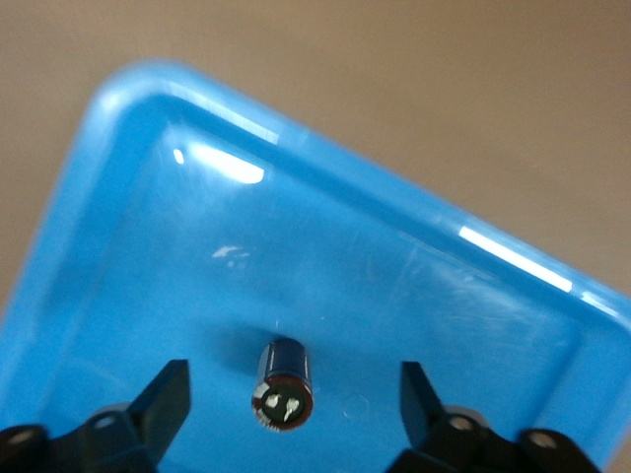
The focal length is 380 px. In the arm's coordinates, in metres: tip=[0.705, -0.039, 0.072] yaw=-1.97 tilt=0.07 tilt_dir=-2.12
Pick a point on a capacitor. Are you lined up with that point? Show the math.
Capacitor: pixel (283, 398)
Where the gripper would land: (294, 347)
Offset right in the image ≈ -0.005 m
Offset up in the image ≈ -0.015 m
Image right, in the arm's axes = (cos(yaw), sin(yaw)) = (cos(-1.97), sin(-1.97)) = (-0.389, -0.921)
Image up, in the arm's axes = (-sin(yaw), cos(yaw)) = (0.921, -0.389)
Move = offset right · image right + offset up · image up = -0.005 · (-0.389, -0.921) + (-0.015) · (0.921, -0.389) = (-0.012, 0.010) m
Goal = tip + move = (0.705, -0.039) + (-0.012, 0.010) = (0.693, -0.029) m
Distance to move = √((-0.012)² + 0.010²) = 0.016 m
Lined up (within 0.02 m)? 0.016 < 0.02, so yes
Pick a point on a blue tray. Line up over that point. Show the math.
Blue tray: pixel (209, 231)
Where the gripper would land: (294, 347)
Offset right in the image ≈ -0.046 m
Offset up in the image ≈ 0.063 m
Image right, in the arm's axes = (cos(yaw), sin(yaw)) = (cos(-1.97), sin(-1.97)) = (-0.389, -0.921)
Image up, in the arm's axes = (-sin(yaw), cos(yaw)) = (0.921, -0.389)
Move = offset right · image right + offset up · image up = -0.046 · (-0.389, -0.921) + 0.063 · (0.921, -0.389) = (0.076, 0.018) m
Goal = tip + move = (0.705, -0.039) + (0.076, 0.018) = (0.781, -0.021) m
Distance to move = √(0.076² + 0.018²) = 0.078 m
Lined up before the move (within 0.02 m)? 0.078 ≥ 0.02, so no
